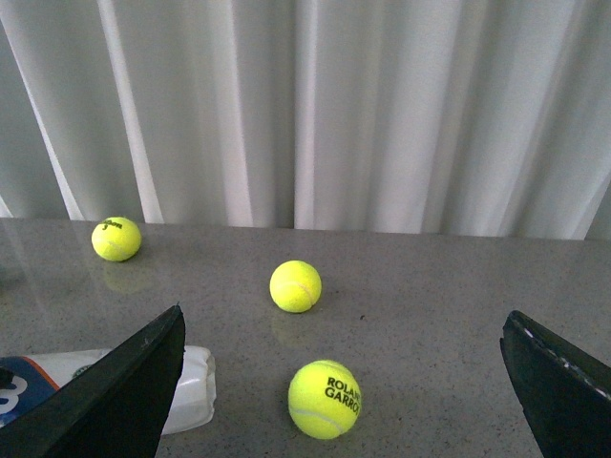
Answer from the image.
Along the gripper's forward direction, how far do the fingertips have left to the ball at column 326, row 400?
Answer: Around 13.9 centimeters
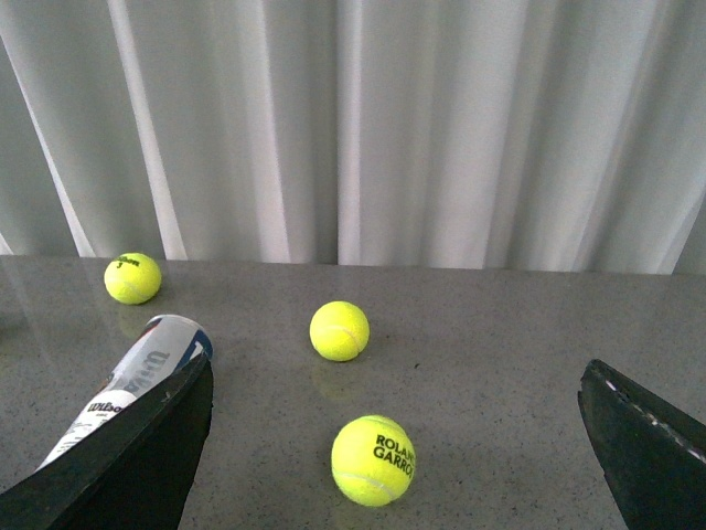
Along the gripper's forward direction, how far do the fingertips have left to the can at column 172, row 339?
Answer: Around 25.2 centimeters
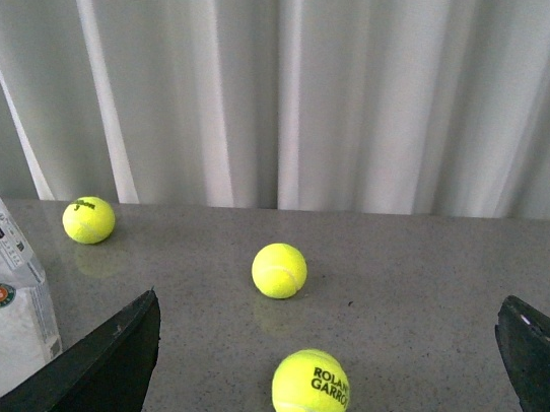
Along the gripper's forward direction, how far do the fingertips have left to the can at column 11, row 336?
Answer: Around 15.3 centimeters
